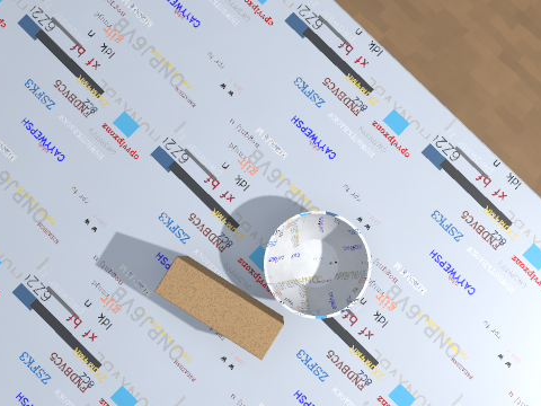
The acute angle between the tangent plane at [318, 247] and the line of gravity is 90 degrees.
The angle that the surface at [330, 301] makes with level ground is 63 degrees.
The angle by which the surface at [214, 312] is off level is 0 degrees.
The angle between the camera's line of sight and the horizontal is 86 degrees.
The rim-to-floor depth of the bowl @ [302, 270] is 49 millimeters.
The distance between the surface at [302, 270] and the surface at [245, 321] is 99 millimeters.
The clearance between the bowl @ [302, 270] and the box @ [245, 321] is 11 millimeters.
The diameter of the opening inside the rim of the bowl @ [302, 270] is 94 millimeters.
